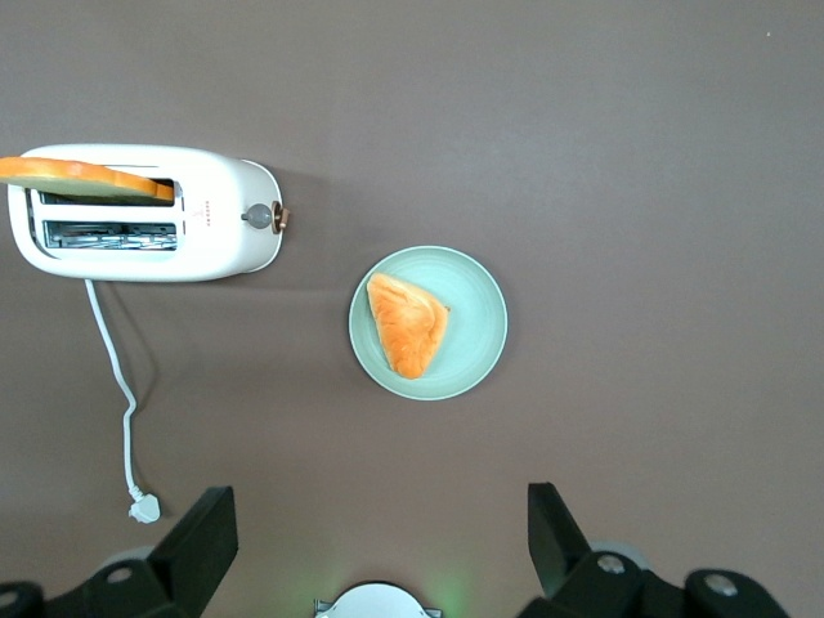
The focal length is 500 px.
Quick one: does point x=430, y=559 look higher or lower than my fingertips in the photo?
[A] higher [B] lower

B

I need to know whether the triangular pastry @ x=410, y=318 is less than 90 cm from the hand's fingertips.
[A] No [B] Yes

B

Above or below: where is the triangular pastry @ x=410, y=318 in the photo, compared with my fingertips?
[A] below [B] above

B

